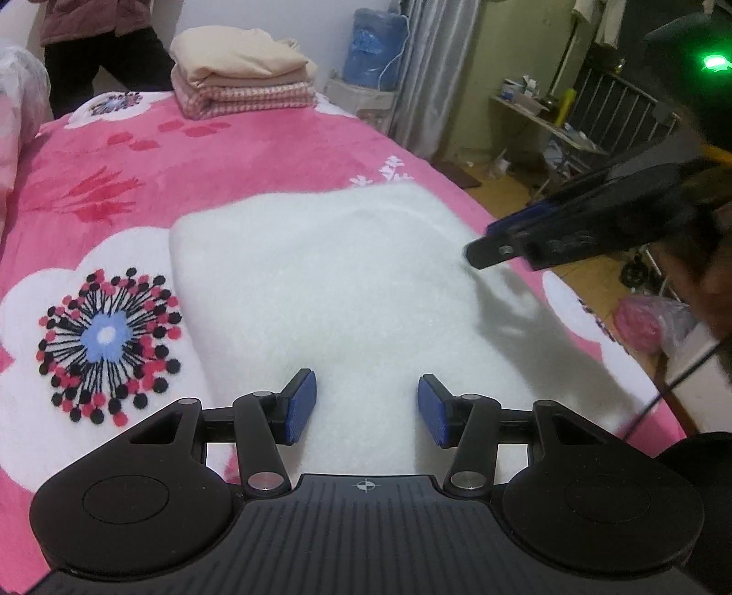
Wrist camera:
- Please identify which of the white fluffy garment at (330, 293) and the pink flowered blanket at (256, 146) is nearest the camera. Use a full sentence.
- The white fluffy garment at (330, 293) and the pink flowered blanket at (256, 146) differ in depth, and the closer of them is the white fluffy garment.
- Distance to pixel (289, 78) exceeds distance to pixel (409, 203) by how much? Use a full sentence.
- Seen from the camera, pixel (289, 78) lies further off than pixel (409, 203) by about 22.8 cm.
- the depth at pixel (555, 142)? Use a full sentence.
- Relative to the camera, pixel (555, 142) sits at a depth of 204.3 cm.
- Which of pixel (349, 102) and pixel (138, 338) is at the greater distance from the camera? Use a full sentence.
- Of pixel (349, 102) and pixel (138, 338), the one with the larger depth is pixel (349, 102).
